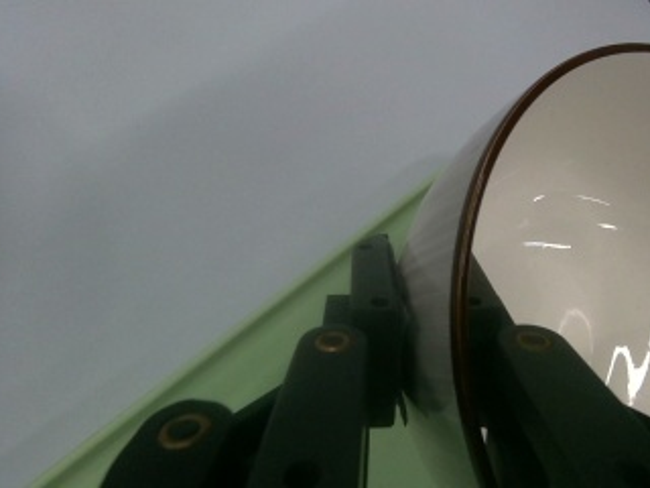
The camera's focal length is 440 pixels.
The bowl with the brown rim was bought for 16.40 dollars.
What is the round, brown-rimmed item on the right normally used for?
Holding or serving food
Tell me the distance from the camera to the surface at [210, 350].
The estimated depth of the surface at [210, 350] from the camera is 6.0 in.
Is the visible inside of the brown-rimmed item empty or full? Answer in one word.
Empty
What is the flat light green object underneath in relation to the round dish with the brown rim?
The light green object is underneath the gripper and the brown-rimmed dish.
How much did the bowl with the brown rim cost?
The bowl with the brown rim cost 16.40 dollars.
